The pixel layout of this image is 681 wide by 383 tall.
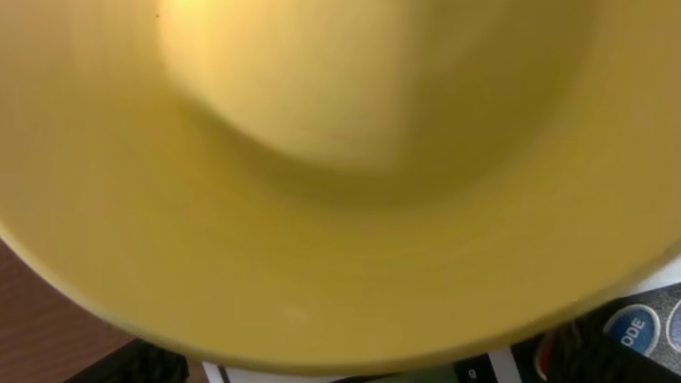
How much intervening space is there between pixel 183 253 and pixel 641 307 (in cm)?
9.4

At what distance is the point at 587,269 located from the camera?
0.041 meters

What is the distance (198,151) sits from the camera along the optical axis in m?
0.090

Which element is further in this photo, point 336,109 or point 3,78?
point 336,109

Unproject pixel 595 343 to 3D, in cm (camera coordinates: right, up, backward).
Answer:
(4.9, -2.9, -8.0)

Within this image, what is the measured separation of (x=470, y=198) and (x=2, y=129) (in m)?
0.073

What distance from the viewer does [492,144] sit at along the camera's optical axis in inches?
3.25

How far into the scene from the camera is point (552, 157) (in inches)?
2.70

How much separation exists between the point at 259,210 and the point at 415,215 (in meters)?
0.029

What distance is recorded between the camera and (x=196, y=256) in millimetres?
65

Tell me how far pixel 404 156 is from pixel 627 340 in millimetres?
65

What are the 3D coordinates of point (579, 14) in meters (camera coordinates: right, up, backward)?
(0.044, 0.033, -0.078)

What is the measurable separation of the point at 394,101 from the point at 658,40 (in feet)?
0.150

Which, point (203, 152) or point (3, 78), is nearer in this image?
point (3, 78)

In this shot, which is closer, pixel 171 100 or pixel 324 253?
pixel 324 253

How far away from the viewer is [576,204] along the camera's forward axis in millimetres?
52

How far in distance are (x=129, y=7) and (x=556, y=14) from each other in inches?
3.36

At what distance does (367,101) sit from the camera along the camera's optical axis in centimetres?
9.1

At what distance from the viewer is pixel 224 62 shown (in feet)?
0.324

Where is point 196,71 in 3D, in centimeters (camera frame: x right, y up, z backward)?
(-3.2, 2.7, -9.9)

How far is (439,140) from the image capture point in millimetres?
86
